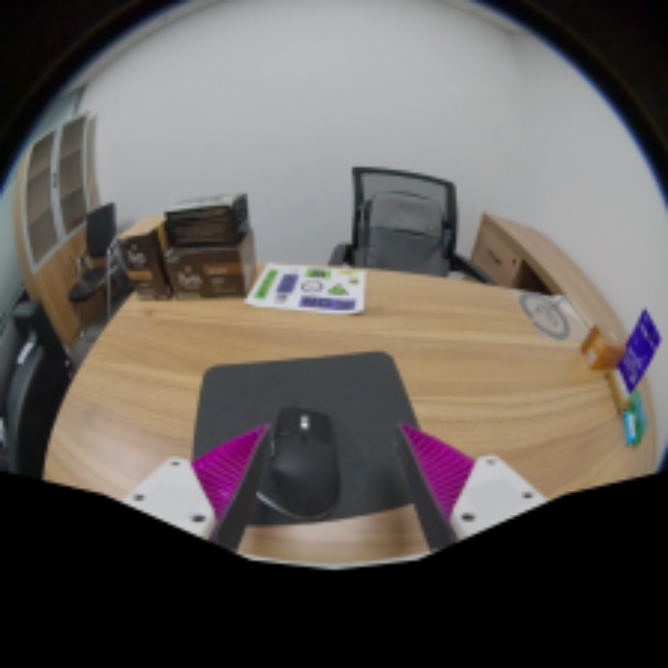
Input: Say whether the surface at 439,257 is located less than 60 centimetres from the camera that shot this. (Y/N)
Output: N.
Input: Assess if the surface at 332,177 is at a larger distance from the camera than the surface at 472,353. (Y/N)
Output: Y.
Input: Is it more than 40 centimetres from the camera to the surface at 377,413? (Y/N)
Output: N.
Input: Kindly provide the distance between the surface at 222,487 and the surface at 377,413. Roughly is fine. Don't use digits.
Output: Twenty-three centimetres.
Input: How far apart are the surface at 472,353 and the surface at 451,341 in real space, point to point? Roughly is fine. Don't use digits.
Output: Four centimetres.
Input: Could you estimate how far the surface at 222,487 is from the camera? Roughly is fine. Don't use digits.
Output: Nine centimetres.
